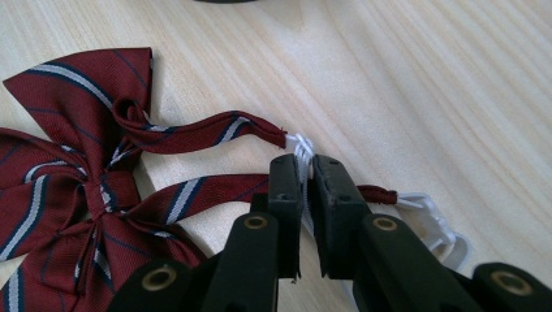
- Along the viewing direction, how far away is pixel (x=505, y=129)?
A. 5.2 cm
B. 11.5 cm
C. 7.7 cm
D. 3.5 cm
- B.
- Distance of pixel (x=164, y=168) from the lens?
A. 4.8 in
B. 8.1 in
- A.
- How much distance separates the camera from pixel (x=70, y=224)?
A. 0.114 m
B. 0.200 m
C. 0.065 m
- A.
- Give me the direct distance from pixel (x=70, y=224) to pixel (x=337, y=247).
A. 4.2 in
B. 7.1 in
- A.
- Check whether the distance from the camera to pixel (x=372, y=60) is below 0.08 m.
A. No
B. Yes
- A.
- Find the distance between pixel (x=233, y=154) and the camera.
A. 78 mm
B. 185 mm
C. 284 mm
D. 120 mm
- D.
